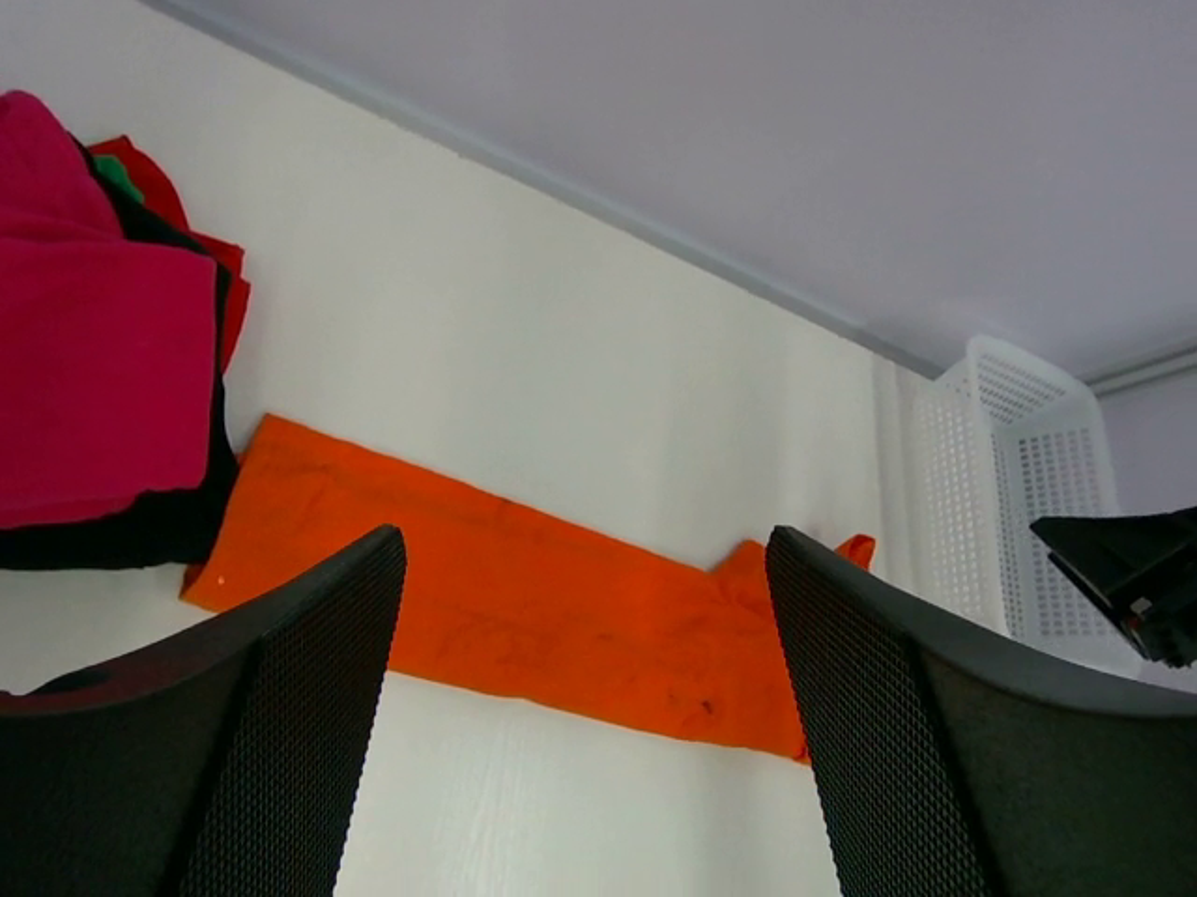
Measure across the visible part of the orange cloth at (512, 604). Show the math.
Real size ≈ 13.9 cm
Edges: (490, 691), (537, 512)
Apparent size = √((537 − 490)² + (691 − 512)²) = 185 px
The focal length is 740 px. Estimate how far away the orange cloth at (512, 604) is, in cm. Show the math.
Distance from the camera = focal length × real size ÷ apparent size = 740 × 13.9 ÷ 185 = 55.6 cm
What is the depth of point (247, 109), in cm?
55.6
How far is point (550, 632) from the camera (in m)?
0.56
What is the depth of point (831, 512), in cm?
75.0
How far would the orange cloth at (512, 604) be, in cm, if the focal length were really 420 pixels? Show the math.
Distance from the camera = focal length × real size ÷ apparent size = 420 × 13.9 ÷ 185 = 31.6 cm
